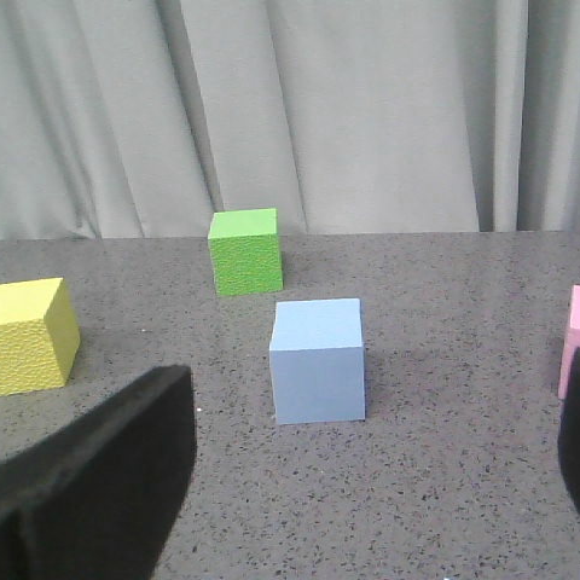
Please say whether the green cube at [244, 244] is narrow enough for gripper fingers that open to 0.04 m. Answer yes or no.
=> no
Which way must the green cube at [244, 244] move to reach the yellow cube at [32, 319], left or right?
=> left
